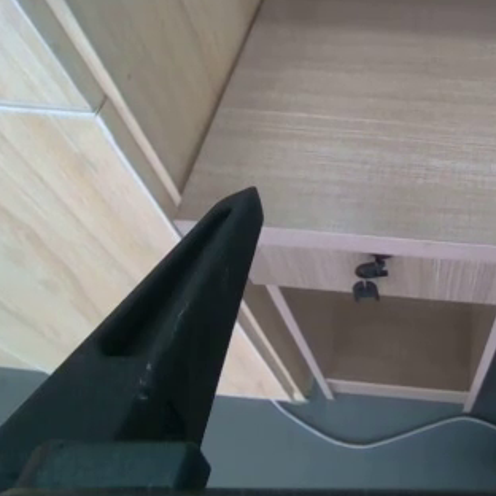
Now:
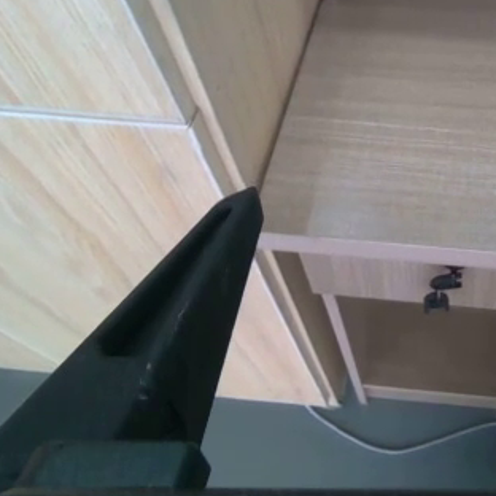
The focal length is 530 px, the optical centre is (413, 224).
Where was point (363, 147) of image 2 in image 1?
[292, 137]
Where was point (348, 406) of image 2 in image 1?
[315, 401]
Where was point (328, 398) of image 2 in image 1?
[292, 392]
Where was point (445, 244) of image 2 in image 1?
[369, 232]
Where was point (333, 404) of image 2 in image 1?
[298, 399]
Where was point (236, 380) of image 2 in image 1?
hidden
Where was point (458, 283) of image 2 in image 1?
[384, 272]
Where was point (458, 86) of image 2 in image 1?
[392, 78]
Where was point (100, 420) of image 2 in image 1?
on the gripper
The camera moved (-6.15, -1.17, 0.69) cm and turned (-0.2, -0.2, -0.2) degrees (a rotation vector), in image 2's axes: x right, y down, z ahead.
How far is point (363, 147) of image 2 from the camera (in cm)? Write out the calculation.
In image 1: (292, 137)
Lens distortion: small
Without the rotation = (292, 137) rotated by (0.2, 0.2, 0.2) degrees = (294, 135)
Disparity in x = 294 - 363 = -69 px
Pixels from centre = 294 - 413 = -119 px
Depth = (focal length * move right - pixels from centre * move ahead) / disparity = (530 * (-6.15) - (-119) * 0.69) / (-69) = (-3259.5 - (-82.11)) / (-69) = -3177.39 / (-69) = 46.0 cm
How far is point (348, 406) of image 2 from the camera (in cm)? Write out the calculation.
In image 1: (315, 401)
Lens distortion: small
Without the rotation = (315, 401) rotated by (0.2, 0.2, 0.2) degrees = (316, 398)
Disparity in x = 316 - 348 = -32 px
Pixels from centre = 316 - 413 = -97 px
Depth = (focal length * move right - pixels from centre * move ahead) / disparity = (530 * (-6.15) - (-97) * 0.69) / (-32) = (-3259.5 - (-66.93)) / (-32) = -3192.57 / (-32) = 99.8 cm
